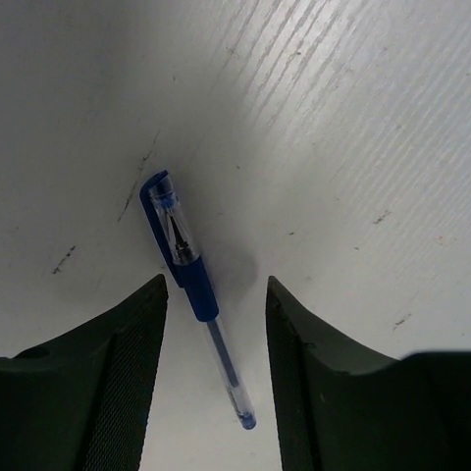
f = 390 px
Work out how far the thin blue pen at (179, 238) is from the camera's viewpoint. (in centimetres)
14.3
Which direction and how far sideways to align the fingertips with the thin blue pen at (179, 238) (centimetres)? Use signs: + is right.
-1.3
